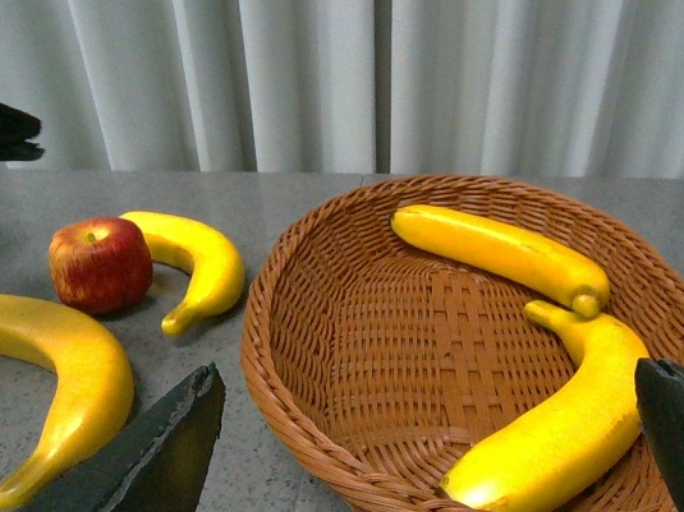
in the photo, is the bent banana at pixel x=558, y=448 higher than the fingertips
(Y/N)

N.

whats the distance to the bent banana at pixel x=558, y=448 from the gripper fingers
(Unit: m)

0.151 metres away.

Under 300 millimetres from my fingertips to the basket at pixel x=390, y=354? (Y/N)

Y

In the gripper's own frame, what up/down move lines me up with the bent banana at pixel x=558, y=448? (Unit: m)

Go 0.109 metres down.

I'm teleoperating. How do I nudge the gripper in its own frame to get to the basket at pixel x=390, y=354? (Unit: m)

Shift 0.003 metres right, 0.143 metres down and 0.177 metres forward.

